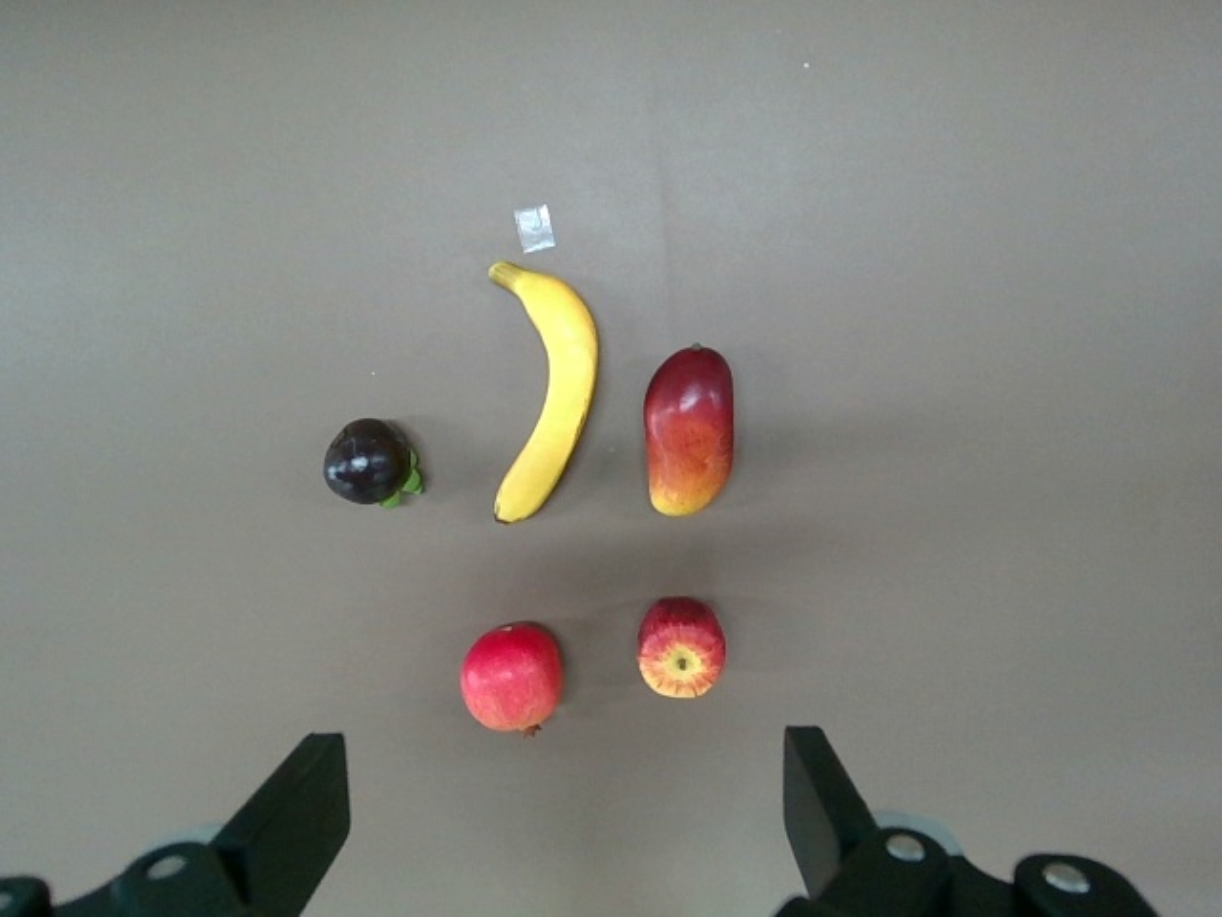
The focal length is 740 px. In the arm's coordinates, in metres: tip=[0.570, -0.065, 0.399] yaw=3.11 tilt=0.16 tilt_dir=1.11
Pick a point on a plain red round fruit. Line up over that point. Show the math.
Plain red round fruit: pixel (510, 679)
Spot straight below the gripper: (638, 426)
Offset right in the image ≈ -0.094 m
Offset up in the image ≈ -0.177 m
Image right, in the arm's axes = (cos(yaw), sin(yaw)) = (cos(3.11), sin(3.11)) = (-1.000, 0.032)
Image up, in the arm's axes = (-sin(yaw), cos(yaw)) = (-0.032, -1.000)
Move = offset right × image right + offset up × image up = -0.094 × (-1.000, 0.032) + (-0.177) × (-0.032, -1.000) = (0.100, 0.174) m
Target = tip + move = (0.570, -0.065) + (0.100, 0.174) = (0.670, 0.109) m
Length of the move = √(0.100² + 0.174²) = 0.201 m
Lined up already (within 0.02 m)? 0.201 ≥ 0.02, so no
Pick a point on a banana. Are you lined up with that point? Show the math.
Banana: pixel (562, 319)
Spot straight below the gripper: (638, 426)
Offset right in the image ≈ -0.052 m
Offset up in the image ≈ 0.080 m
Image right, in the arm's axes = (cos(yaw), sin(yaw)) = (cos(3.11), sin(3.11)) = (-1.000, 0.032)
Image up, in the arm's axes = (-sin(yaw), cos(yaw)) = (-0.032, -1.000)
Move = offset right × image right + offset up × image up = -0.052 × (-1.000, 0.032) + 0.080 × (-0.032, -1.000) = (0.049, -0.082) m
Target = tip + move = (0.570, -0.065) + (0.049, -0.082) = (0.619, -0.147) m
Length of the move = √(0.049² + (-0.082)²) = 0.096 m
Lined up (within 0.02 m)? 0.096 ≥ 0.02, so no
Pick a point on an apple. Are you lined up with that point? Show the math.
Apple: pixel (680, 640)
Spot straight below the gripper: (638, 426)
Offset right in the image ≈ 0.031 m
Offset up in the image ≈ -0.150 m
Image right, in the arm's axes = (cos(yaw), sin(yaw)) = (cos(3.11), sin(3.11)) = (-1.000, 0.032)
Image up, in the arm's axes = (-sin(yaw), cos(yaw)) = (-0.032, -1.000)
Move = offset right × image right + offset up × image up = 0.031 × (-1.000, 0.032) + (-0.150) × (-0.032, -1.000) = (-0.026, 0.151) m
Target = tip + move = (0.570, -0.065) + (-0.026, 0.151) = (0.544, 0.086) m
Length of the move = √((-0.026)² + 0.151²) = 0.153 m
Lined up (within 0.02 m)? 0.153 ≥ 0.02, so no
